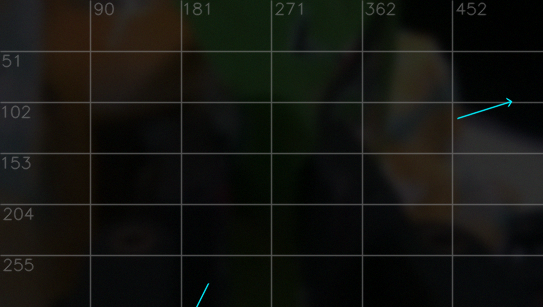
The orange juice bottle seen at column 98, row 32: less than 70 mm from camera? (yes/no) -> no
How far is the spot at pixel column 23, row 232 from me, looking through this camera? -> About 116 mm.
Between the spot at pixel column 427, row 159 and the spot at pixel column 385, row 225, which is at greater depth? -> Probably the spot at pixel column 427, row 159.
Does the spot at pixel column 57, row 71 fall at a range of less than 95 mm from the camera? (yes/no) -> no
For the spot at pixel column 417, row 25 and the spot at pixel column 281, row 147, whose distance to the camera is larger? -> The spot at pixel column 417, row 25 is the more distant one.
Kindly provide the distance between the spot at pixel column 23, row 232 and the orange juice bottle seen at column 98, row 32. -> The distance is about 54 mm.
